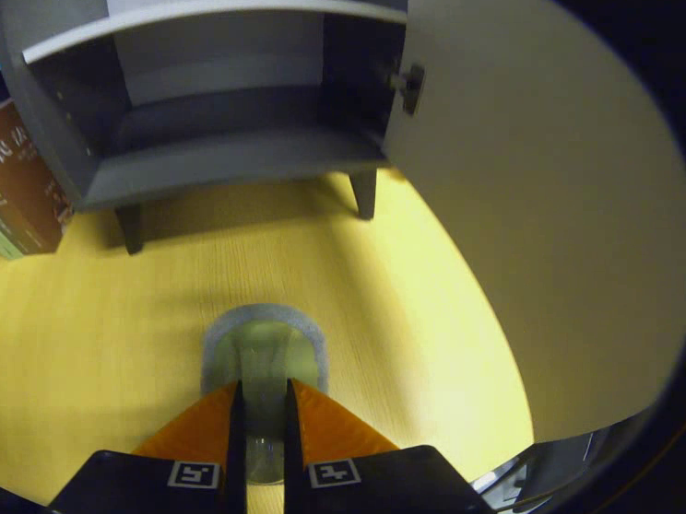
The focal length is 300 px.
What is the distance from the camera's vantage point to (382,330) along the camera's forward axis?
283 millimetres

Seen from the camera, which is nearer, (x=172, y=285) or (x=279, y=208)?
(x=172, y=285)

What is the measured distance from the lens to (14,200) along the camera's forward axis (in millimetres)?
180

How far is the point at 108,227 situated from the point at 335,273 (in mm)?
297

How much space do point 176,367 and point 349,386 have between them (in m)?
0.155

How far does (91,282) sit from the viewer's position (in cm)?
24.9

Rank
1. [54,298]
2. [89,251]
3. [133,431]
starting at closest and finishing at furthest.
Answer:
[133,431]
[54,298]
[89,251]

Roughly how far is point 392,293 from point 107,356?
0.973ft

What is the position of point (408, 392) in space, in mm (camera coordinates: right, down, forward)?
(67, 139, 248)

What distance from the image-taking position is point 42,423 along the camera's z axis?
13.5cm

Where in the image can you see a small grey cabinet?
(221, 86)

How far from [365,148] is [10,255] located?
1.630ft

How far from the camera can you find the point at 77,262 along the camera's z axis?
260 millimetres

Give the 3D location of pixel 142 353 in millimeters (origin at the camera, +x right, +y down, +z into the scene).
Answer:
(-179, 104, 220)

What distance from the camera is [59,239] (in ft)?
0.889

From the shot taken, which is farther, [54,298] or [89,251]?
[89,251]

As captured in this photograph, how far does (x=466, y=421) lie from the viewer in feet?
0.776

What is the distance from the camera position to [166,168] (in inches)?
9.34
